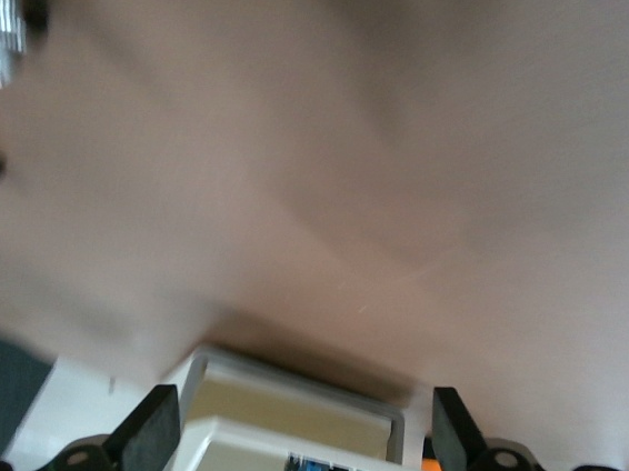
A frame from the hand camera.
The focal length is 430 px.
The distance between the lens and the point at [545, 314] is 26.8 centimetres.
The camera sees the point at [198, 18] at a depth of 15.6 centimetres.
The camera depth at the point at [402, 110] is 16.8 centimetres.
Of the point at [220, 334] and the point at [45, 231], the camera is closer to the point at [45, 231].
